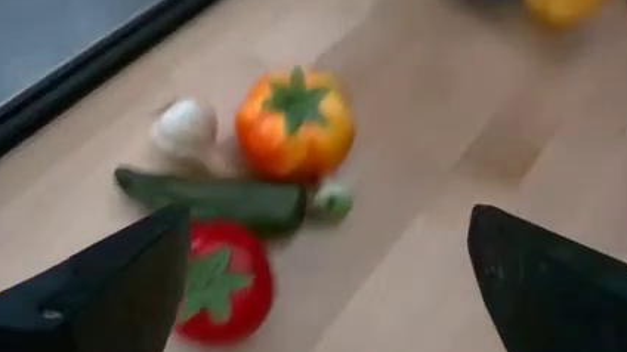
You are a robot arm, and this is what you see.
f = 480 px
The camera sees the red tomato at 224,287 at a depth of 247 mm.
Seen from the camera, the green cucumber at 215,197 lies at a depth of 297 mm.
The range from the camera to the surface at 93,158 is 321 mm.
